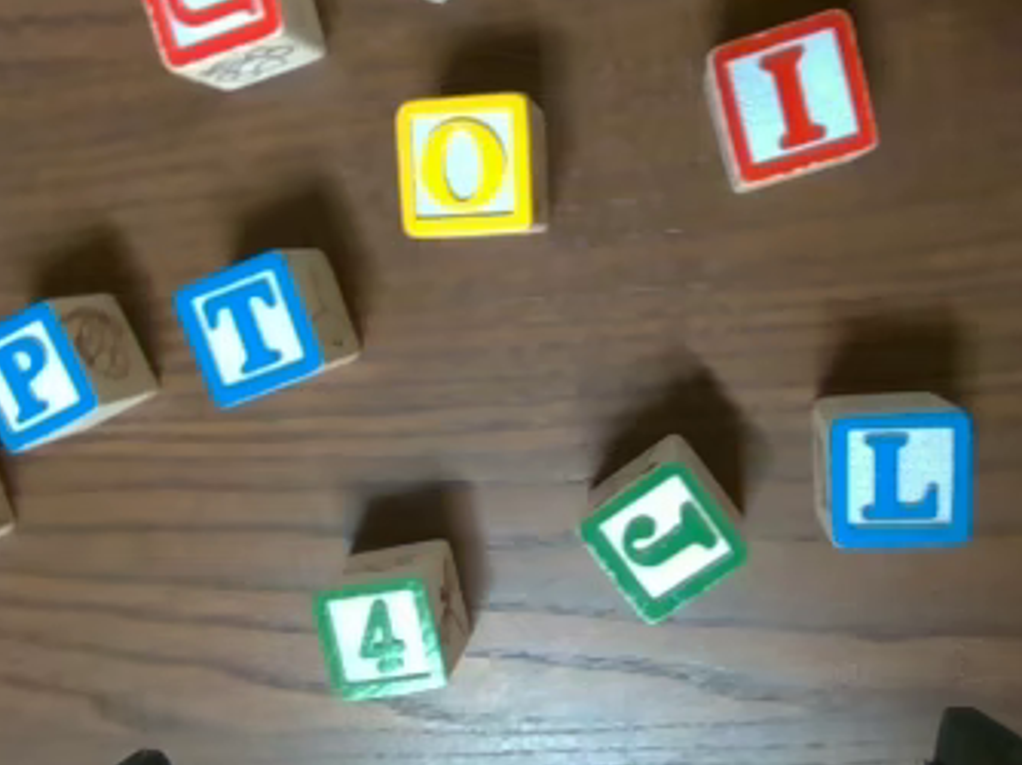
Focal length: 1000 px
If someone who confuses left with right were asked to point at the object on the right here, which would they point at, the yellow cube seen at column 466, row 136 or the red-faced cube seen at column 787, row 90?
A: the yellow cube B: the red-faced cube
Answer:
A
Tapping the red-faced cube seen at column 787, row 90 on its right edge sends it which way, away from the centre or toward the centre of the image?
A: away from the centre B: toward the centre
Answer:
B
